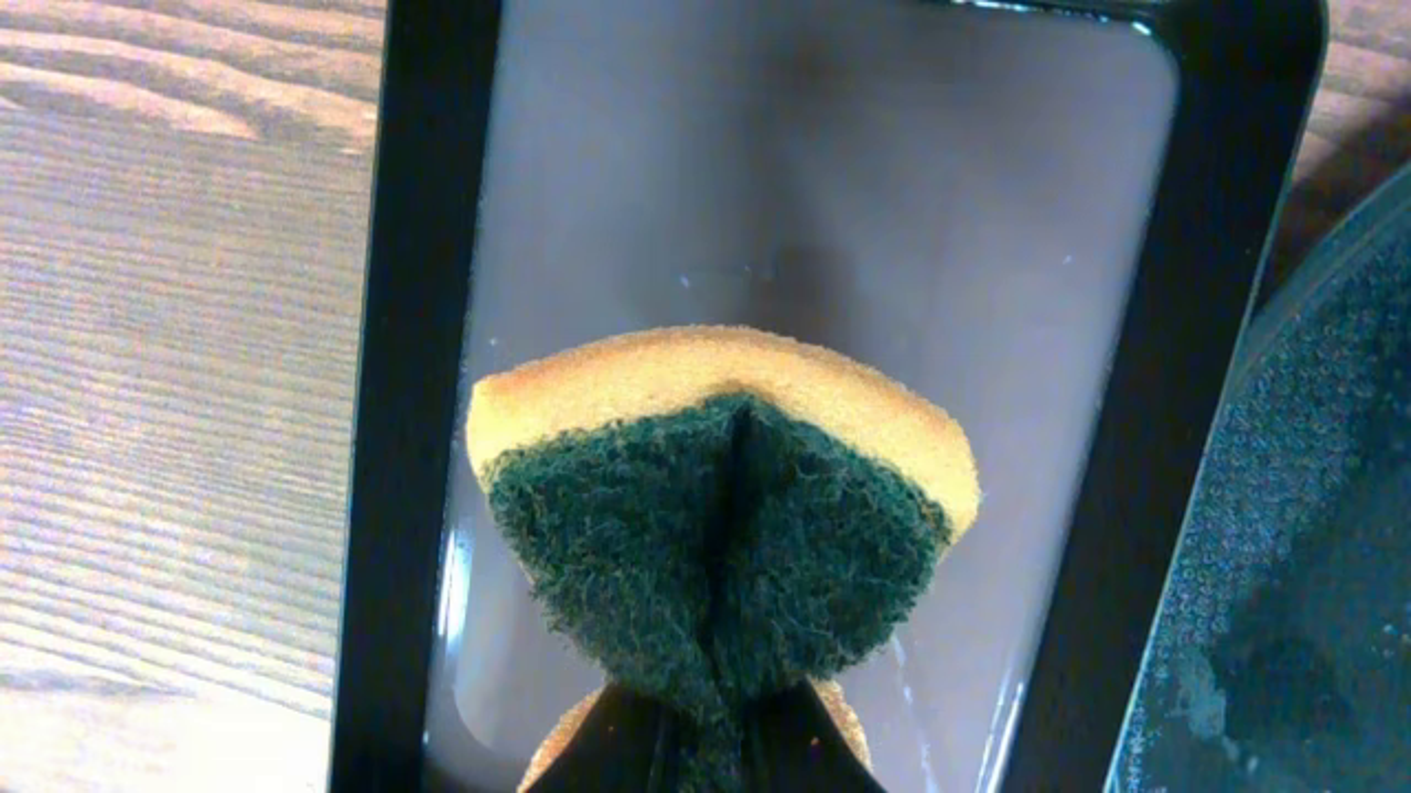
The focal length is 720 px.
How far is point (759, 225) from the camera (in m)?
0.19
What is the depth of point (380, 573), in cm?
18.5
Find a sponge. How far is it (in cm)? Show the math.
Position in the image: (733, 485)
Opposite edges: (604, 340), (860, 657)
Size in the image = √((860 − 604)² + (657 − 340)²) = 407 px
Actual size ≈ 4.4 cm
Depth = focal length × actual size ÷ size in the image = 720 × 4.4 ÷ 407 = 7.8 cm
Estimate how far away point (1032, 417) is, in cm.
18.8
